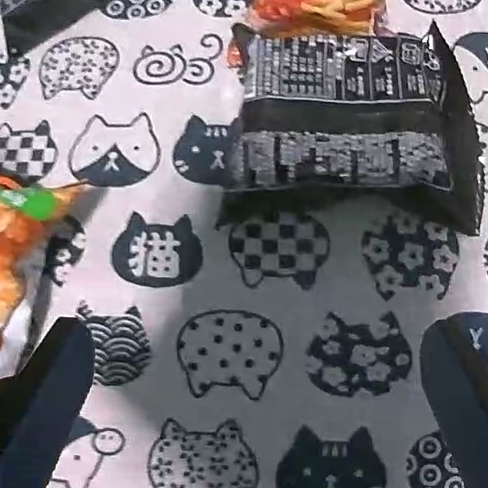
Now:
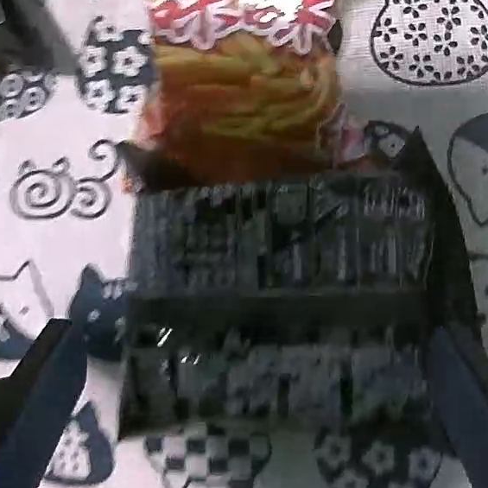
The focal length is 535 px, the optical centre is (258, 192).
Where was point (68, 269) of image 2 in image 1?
[176, 119]
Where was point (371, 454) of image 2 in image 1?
[405, 254]
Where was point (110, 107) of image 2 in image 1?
[219, 12]
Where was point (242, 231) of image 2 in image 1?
[327, 63]
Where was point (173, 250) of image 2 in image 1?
[282, 71]
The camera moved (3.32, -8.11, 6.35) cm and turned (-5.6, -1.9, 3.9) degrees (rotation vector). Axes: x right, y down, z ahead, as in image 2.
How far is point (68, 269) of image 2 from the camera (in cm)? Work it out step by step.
Same point in image 1: (176, 119)
Lens distortion: too large to triangulate
Depth by eye ~ 17.3 cm
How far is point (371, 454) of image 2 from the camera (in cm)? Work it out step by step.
Same point in image 1: (405, 254)
Lens distortion: too large to triangulate
Depth by eye ~ 14.9 cm
